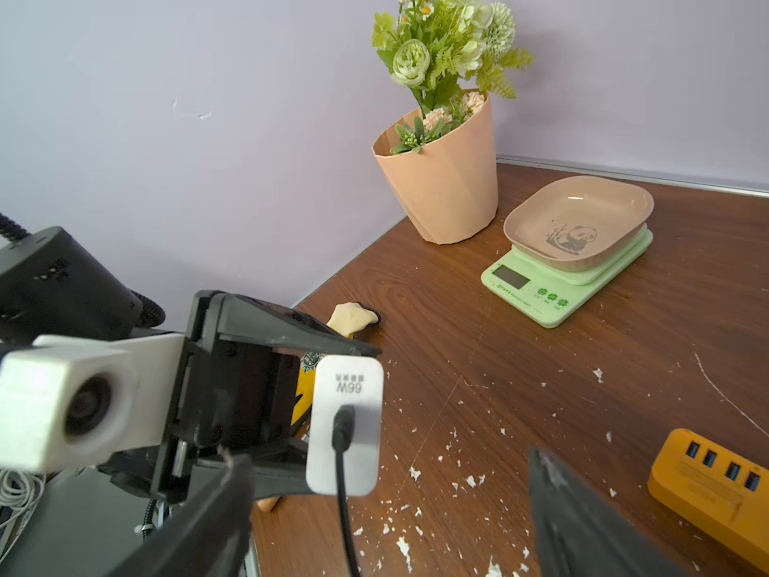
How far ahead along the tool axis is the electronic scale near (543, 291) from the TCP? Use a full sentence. Ignoring sideways offset, the electronic scale near (543, 291) is ahead of the fingertips along the approach axis by 30.5 centimeters.
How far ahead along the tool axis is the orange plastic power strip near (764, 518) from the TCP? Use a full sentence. Ignoring sideways offset, the orange plastic power strip near (764, 518) is ahead of the fingertips along the approach axis by 6.4 centimeters.
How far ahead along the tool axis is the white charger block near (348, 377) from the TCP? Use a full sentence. Ignoring sideways offset, the white charger block near (348, 377) is ahead of the fingertips along the approach axis by 4.6 centimeters.
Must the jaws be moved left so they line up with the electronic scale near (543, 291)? no
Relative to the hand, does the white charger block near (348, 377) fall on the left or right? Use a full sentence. To reach the white charger block near (348, 377), the hand has to go left.
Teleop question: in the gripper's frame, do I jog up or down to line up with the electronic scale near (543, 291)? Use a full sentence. In the end effector's frame, pointing straight at the electronic scale near (543, 291) requires the gripper to move down.
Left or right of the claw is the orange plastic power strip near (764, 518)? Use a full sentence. The orange plastic power strip near (764, 518) lies to the gripper's right.
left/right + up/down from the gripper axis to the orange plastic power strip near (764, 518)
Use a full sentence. To center the orange plastic power strip near (764, 518) on the tool axis, the gripper moves 24.7 centimeters right and 12.8 centimeters down.
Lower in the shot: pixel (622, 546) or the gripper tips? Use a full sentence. In the shot, pixel (622, 546) appears lower than the gripper tips.
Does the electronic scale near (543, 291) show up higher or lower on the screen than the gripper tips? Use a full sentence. In the 2D image, the electronic scale near (543, 291) appears higher than the gripper tips.
